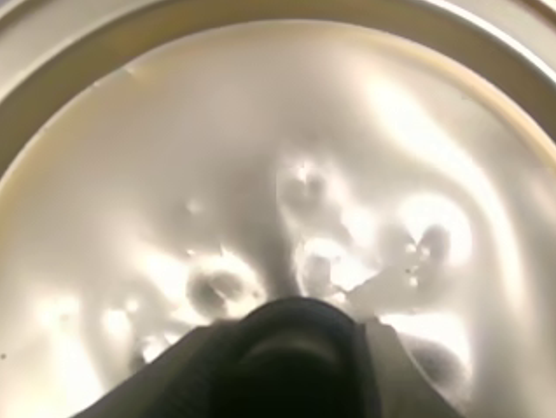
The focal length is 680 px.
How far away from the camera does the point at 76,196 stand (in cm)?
16.2

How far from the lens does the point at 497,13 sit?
14.5 cm

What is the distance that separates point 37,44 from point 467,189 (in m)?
0.101

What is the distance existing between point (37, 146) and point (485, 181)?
0.103 meters

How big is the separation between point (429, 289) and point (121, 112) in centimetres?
8.1

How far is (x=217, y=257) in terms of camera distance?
6.15 inches

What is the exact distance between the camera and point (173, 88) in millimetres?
161

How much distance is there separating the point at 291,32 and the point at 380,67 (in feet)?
0.073

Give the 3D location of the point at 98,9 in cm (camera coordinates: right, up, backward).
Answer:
(-3.9, 4.4, -15.6)

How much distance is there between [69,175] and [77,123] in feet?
0.040

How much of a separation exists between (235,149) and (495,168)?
0.060m

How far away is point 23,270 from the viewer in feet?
0.532

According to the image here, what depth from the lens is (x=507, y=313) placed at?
0.149 metres

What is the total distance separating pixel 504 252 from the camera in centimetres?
15.0

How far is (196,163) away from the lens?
0.522ft

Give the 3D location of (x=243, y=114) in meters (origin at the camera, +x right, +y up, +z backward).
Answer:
(-0.007, 0.022, -0.159)

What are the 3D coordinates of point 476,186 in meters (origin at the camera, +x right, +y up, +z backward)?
(0.046, 0.005, -0.152)

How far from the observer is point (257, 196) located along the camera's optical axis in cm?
15.7
